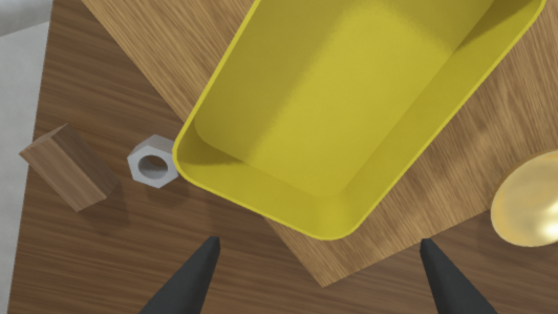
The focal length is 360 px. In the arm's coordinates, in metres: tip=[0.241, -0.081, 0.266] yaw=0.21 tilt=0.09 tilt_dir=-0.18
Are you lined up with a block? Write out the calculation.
Block: at (70, 167)
Spot straight below the gripper: (300, 61)
Error right in the picture ≈ -0.192 m
Error up in the picture ≈ -0.081 m
Picture right, in the arm's axes = (cos(yaw), sin(yaw)) = (cos(0.21), sin(0.21)) = (0.978, 0.208)
Picture up, in the arm's axes = (-sin(yaw), cos(yaw)) = (-0.208, 0.978)
Move = error right × picture right + error up × picture up = -0.192 × (0.978, 0.208) + (-0.081) × (-0.208, 0.978) = (-0.171, -0.119) m
Goal = tip + move = (0.241, -0.081) + (-0.171, -0.119) = (0.070, -0.200) m
Length of the move = √((-0.171)² + (-0.119)²) = 0.208 m
Lined up (within 0.02 m)? 0.208 ≥ 0.02, so no
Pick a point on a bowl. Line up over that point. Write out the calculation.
Bowl: at (548, 196)
Spot straight below the gripper: (300, 61)
Error right in the picture ≈ 0.259 m
Error up in the picture ≈ -0.154 m
Picture right, in the arm's axes = (cos(yaw), sin(yaw)) = (cos(0.21), sin(0.21)) = (0.978, 0.208)
Picture up, in the arm's axes = (-sin(yaw), cos(yaw)) = (-0.208, 0.978)
Move = error right × picture right + error up × picture up = 0.259 × (0.978, 0.208) + (-0.154) × (-0.208, 0.978) = (0.285, -0.097) m
Goal = tip + move = (0.241, -0.081) + (0.285, -0.097) = (0.526, -0.178) m
Length of the move = √(0.285² + (-0.097)²) = 0.301 m
Already lined up (within 0.02 m)? 0.301 ≥ 0.02, so no
